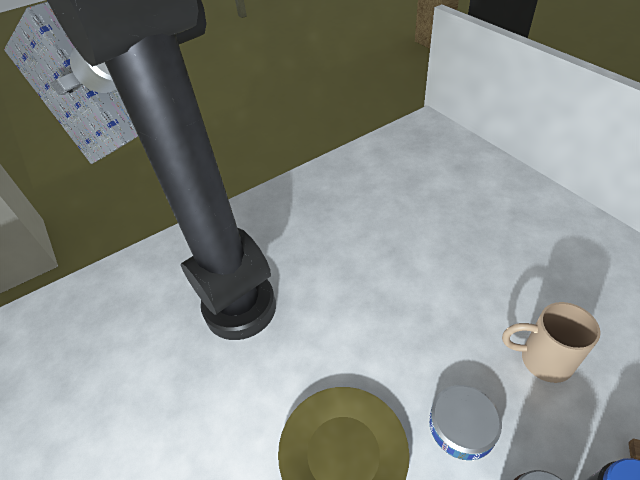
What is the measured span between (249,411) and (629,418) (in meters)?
0.496

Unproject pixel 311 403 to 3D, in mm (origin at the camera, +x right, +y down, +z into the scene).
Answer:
(-11, 220, 600)

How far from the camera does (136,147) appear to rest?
2.136 metres

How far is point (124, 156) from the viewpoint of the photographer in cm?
209.5

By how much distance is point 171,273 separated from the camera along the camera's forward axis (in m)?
0.793

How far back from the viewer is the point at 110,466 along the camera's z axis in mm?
582

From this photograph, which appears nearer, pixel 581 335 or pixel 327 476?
pixel 327 476

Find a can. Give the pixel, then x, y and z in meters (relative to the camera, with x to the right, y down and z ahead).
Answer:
(465, 422), at (0.179, 0.225, 0.550)

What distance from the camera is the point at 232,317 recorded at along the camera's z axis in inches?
26.74

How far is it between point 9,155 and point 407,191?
2.147m

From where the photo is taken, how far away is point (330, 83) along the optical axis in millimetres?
2394

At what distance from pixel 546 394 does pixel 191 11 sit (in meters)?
0.618

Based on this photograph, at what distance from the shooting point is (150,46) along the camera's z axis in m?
0.383

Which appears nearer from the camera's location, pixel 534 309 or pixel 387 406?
pixel 387 406

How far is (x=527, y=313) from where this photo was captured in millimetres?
684

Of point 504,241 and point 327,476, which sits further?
point 504,241

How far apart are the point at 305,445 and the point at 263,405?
8.3cm

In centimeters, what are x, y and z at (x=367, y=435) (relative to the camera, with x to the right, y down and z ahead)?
(6.2, 25.4, 57.9)
